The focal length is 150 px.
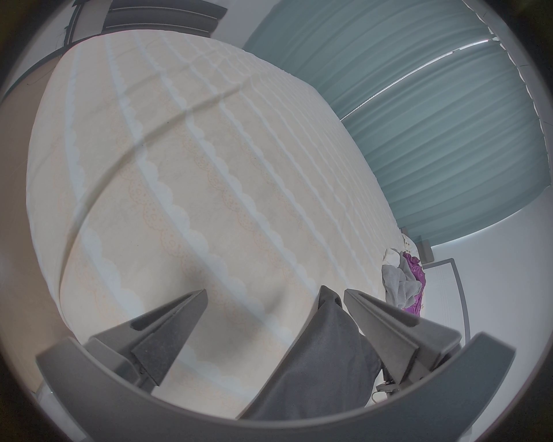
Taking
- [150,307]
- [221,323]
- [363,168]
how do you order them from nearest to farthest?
[150,307] → [221,323] → [363,168]

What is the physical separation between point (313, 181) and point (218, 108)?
22.3 cm

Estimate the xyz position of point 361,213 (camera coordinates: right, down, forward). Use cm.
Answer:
(27.0, -2.5, 43.6)

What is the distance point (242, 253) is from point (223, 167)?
107mm

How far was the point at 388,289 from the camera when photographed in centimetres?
38.5

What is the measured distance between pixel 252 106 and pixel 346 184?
34.1cm

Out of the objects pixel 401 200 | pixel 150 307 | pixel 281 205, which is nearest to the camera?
pixel 150 307

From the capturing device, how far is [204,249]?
13.0cm

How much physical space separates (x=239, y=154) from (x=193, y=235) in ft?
0.422

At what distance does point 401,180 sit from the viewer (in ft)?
3.784

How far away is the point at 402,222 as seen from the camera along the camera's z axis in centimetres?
135.6

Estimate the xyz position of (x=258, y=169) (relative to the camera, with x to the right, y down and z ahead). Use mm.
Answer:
(-26, -75, 210)

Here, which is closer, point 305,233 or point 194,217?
point 194,217

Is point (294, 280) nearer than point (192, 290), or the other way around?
point (192, 290)

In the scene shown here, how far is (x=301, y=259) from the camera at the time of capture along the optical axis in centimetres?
20.4

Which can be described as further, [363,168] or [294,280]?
[363,168]

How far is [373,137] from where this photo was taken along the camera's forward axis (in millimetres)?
1112

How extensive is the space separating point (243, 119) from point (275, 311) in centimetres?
29.5

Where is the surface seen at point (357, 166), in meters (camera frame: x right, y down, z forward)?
(0.409, -0.274, 0.667)

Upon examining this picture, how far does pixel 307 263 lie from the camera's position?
21.0 cm

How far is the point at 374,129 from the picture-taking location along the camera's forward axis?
1065 millimetres

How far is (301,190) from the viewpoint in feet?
0.852

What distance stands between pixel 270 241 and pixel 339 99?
1589 millimetres
